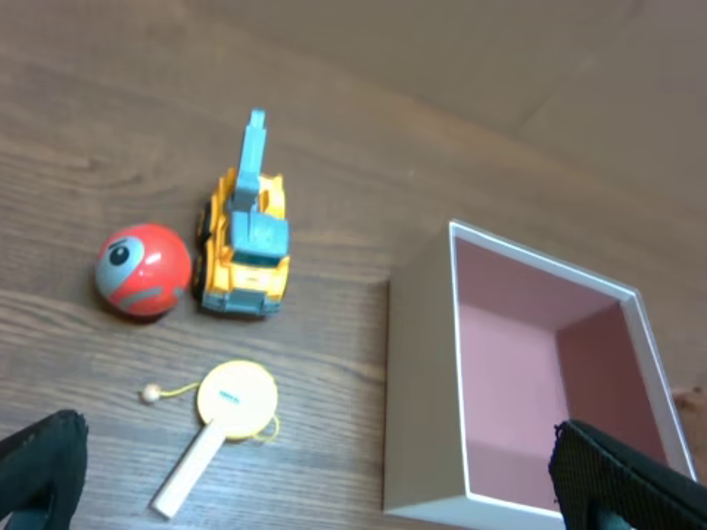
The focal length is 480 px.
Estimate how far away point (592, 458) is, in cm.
8.1
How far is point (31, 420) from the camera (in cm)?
26.8
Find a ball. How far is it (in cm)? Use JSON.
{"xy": [145, 262], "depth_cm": 28.2}
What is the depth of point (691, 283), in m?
0.636
